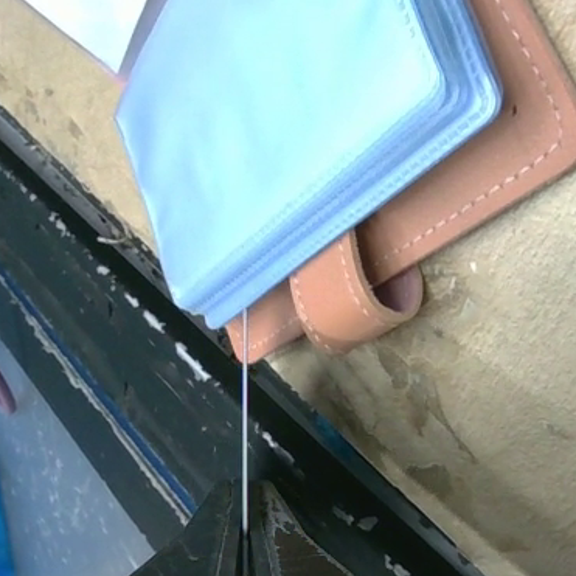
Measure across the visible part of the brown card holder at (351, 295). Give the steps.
Real size ≈ 6.4 cm
Opposite edges: (326, 349), (551, 44)
Size in the image = √((551 - 326)² + (349 - 44)²) = 379 px
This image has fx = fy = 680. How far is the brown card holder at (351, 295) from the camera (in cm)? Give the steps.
Distance from the camera = focal length · real size / size in the image = 680 · 6.4 / 379 = 11.5 cm
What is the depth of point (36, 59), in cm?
23.4
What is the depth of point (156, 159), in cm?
16.0
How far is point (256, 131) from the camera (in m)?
0.127
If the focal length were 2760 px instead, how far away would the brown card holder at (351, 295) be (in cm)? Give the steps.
Distance from the camera = focal length · real size / size in the image = 2760 · 6.4 / 379 = 46.6 cm
